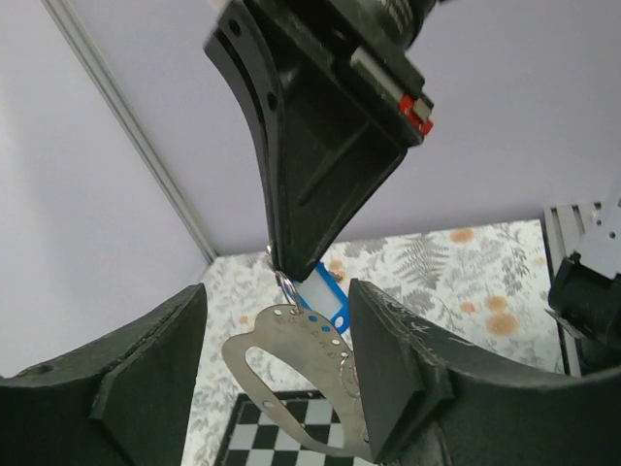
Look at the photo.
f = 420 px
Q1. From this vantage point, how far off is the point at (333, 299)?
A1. Approximately 204 millimeters.

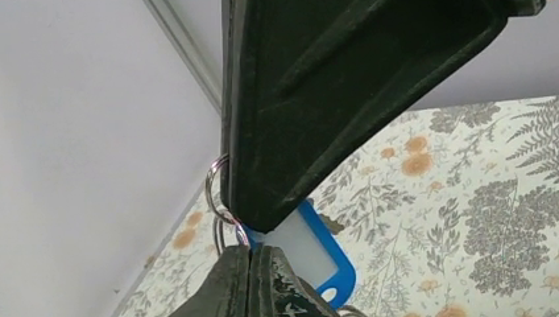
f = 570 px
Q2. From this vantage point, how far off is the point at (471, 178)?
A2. Approximately 660 millimeters.

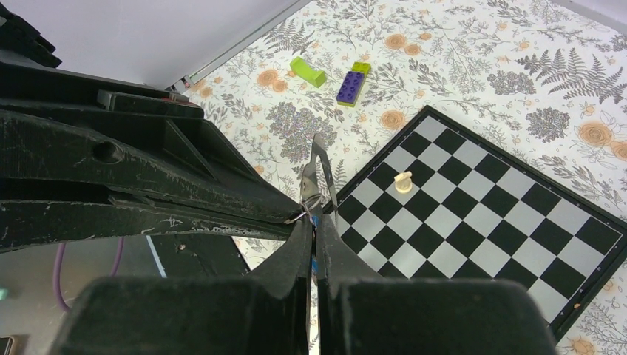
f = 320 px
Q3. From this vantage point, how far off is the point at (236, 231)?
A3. Approximately 140 millimeters.

